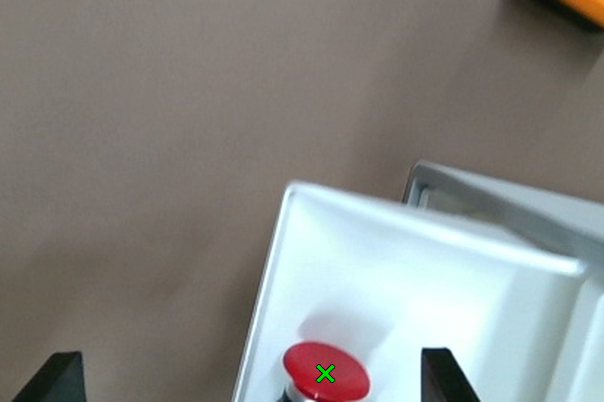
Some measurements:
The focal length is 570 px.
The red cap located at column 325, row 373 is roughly 3.7 centimetres across.
